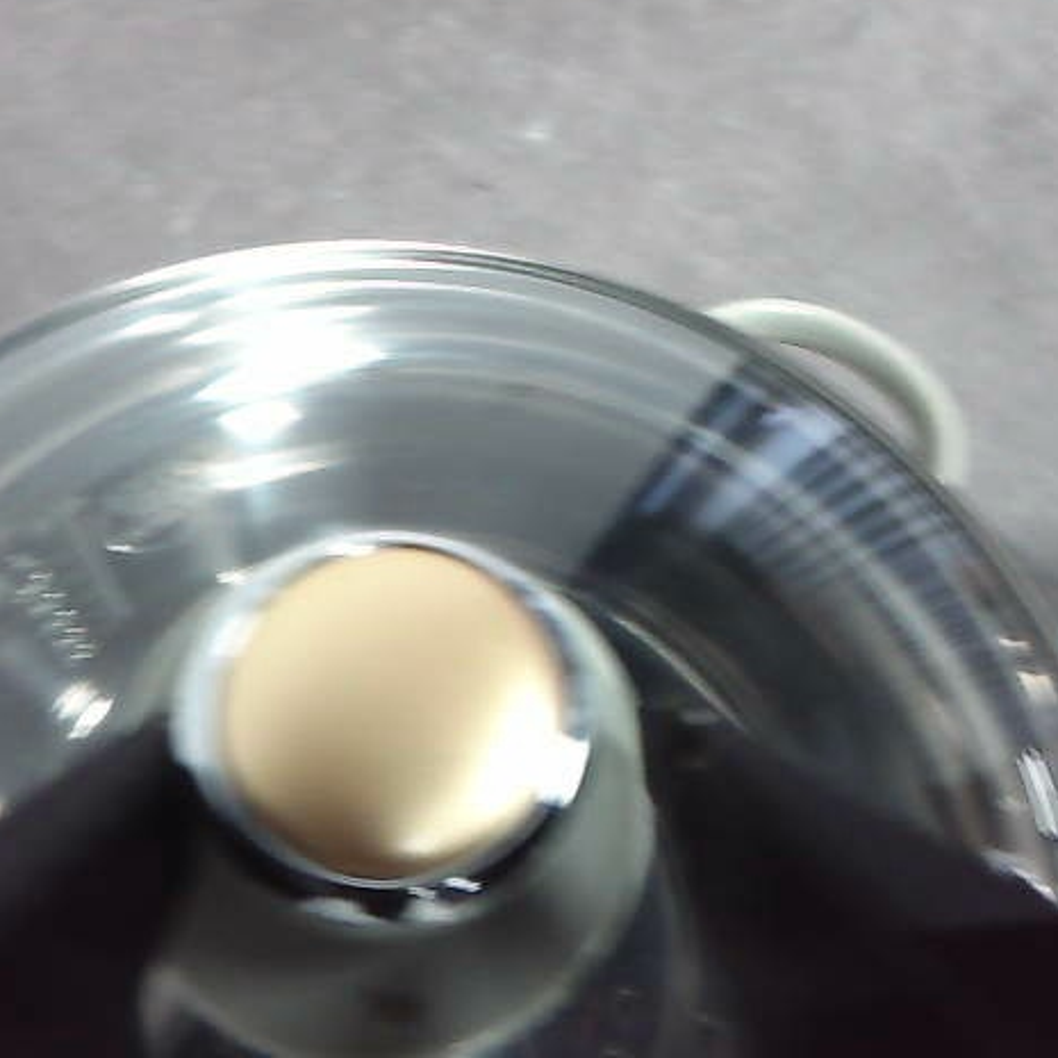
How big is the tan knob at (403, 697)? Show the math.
Real size ≈ 4.0 cm
Endpoints: (321, 863), (470, 565)
Apparent size = sqrt((470 - 321)^2 + (863 - 565)^2) = 333 px
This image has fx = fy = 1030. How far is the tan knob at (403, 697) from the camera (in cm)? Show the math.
Depth = focal length * real size / apparent size = 1030 * 4.0 / 333 = 12.4 cm
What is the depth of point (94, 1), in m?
0.49
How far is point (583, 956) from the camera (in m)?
0.13
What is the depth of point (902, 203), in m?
0.42
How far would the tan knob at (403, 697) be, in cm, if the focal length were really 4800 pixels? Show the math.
Depth = focal length * real size / apparent size = 4800 * 4.0 / 333 = 57.7 cm
